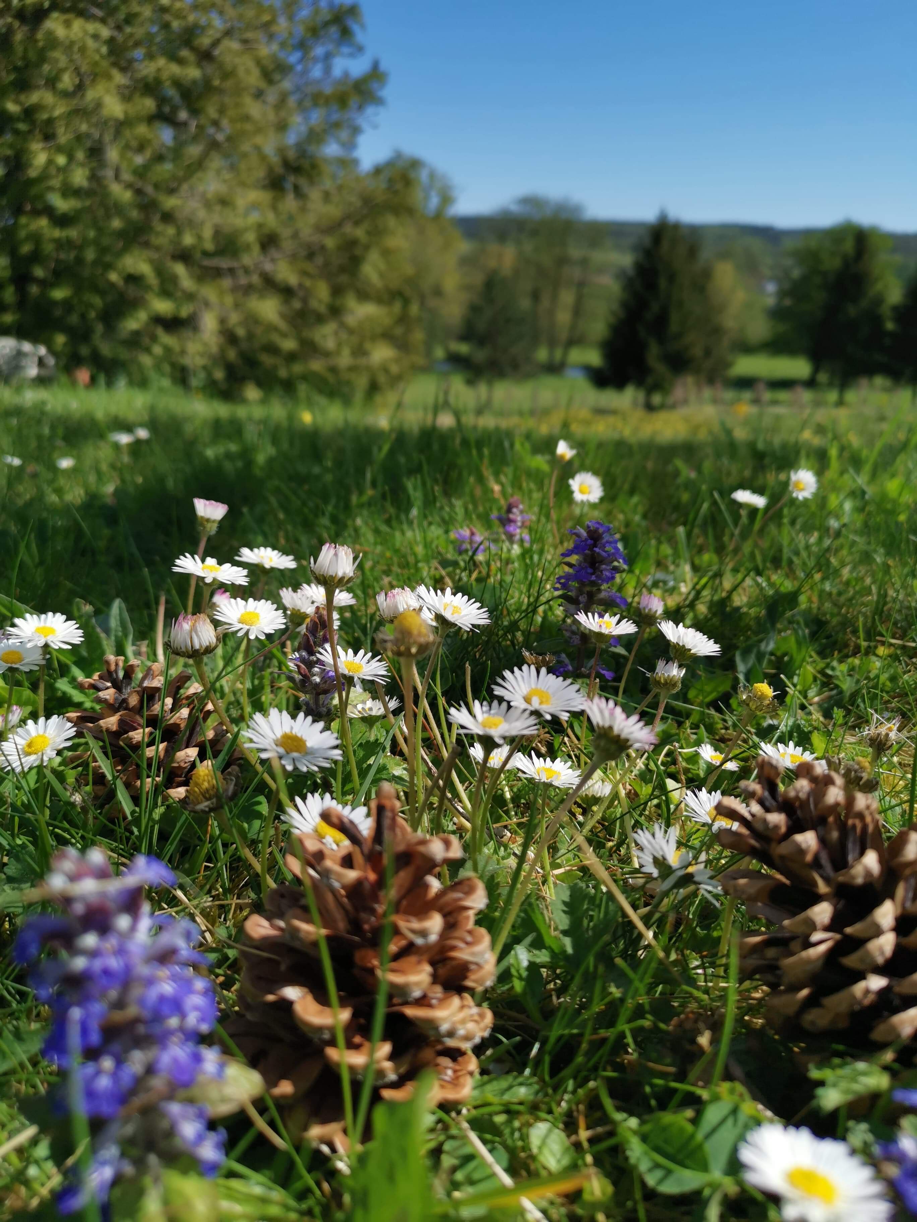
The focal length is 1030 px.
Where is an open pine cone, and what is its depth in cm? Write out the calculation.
Location: (355, 953)
Endpoints: (313, 1139), (394, 792)
Apparent size = √((394 - 313)² + (1139 - 792)²) = 356 px
True size ≈ 7.5 cm
Depth = focal length · true size / apparent size = 1030 · 7.5 / 356 = 21.7 cm
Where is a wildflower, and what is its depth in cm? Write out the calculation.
Location: (124, 1017)
Endpoints: (94, 848), (153, 1171)
Apparent size = √((153 - 94)² + (1171 - 848)²) = 328 px
True size ≈ 5.4 cm
Depth = focal length · true size / apparent size = 1030 · 5.4 / 328 = 17.0 cm
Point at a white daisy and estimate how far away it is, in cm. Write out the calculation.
Location: (292, 741)
Endpoints: (246, 727), (341, 755)
Apparent size = √((341 - 246)² + (755 - 727)²) = 99 px
True size ≈ 2.5 cm
Depth = focal length · true size / apparent size = 1030 · 2.5 / 99 = 26.0 cm
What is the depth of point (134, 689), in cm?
31.7
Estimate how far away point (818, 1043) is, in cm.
22.0
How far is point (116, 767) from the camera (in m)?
0.311
